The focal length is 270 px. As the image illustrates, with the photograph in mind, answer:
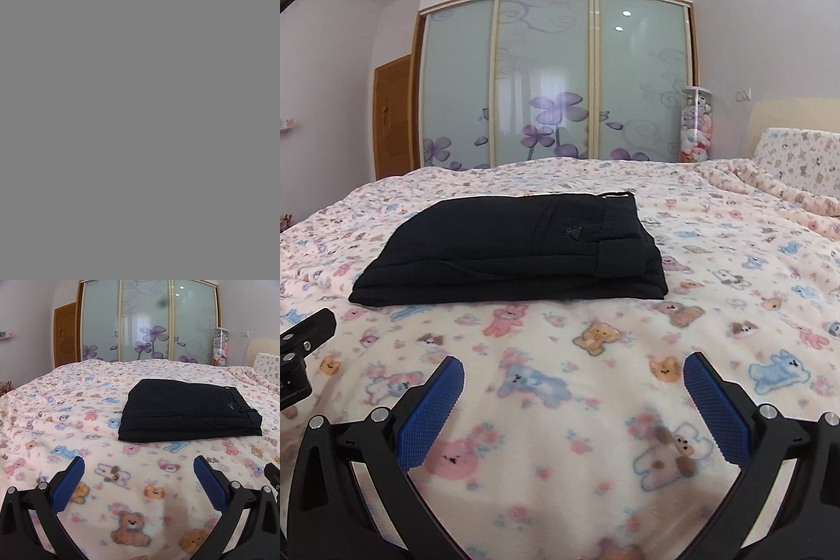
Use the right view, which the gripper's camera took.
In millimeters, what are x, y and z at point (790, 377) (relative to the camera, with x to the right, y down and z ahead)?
(149, 64, 115)

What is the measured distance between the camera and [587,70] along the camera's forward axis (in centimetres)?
167.3

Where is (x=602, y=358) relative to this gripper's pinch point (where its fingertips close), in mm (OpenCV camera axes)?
(20, 15, 40)

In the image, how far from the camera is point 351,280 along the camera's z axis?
0.875 ft

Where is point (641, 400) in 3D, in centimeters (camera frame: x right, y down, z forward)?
(4.5, 6.8, 13.2)

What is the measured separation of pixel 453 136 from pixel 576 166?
1.55 metres

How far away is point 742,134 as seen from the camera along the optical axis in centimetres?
121.6

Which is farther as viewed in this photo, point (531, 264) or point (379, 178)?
point (379, 178)

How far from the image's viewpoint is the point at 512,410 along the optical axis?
126 millimetres

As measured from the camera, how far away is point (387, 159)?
250.1 centimetres

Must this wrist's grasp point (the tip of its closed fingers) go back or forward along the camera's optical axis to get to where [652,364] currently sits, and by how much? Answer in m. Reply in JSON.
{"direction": "forward", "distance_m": 0.030}

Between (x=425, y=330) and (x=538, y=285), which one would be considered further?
(x=538, y=285)

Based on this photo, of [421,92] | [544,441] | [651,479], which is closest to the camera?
[651,479]

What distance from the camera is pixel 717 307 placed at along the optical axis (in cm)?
19.6

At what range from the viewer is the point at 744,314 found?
0.18 meters

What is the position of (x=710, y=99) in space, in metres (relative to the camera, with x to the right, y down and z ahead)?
(1.149, -1.418, 1.475)

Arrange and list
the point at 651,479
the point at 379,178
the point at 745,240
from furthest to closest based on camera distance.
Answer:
the point at 379,178, the point at 745,240, the point at 651,479

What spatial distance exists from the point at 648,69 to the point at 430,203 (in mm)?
2175

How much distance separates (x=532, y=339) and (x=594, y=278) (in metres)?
0.08

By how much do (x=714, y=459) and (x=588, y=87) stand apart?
235.5cm

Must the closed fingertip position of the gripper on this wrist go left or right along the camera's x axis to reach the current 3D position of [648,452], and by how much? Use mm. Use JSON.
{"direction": "right", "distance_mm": 32}

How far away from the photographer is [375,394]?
12.5 centimetres

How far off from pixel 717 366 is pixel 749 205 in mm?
573

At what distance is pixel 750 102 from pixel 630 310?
1.81 metres

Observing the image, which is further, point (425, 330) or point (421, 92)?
point (421, 92)

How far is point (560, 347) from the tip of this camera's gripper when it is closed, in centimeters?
5.3

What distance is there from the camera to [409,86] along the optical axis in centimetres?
165.4
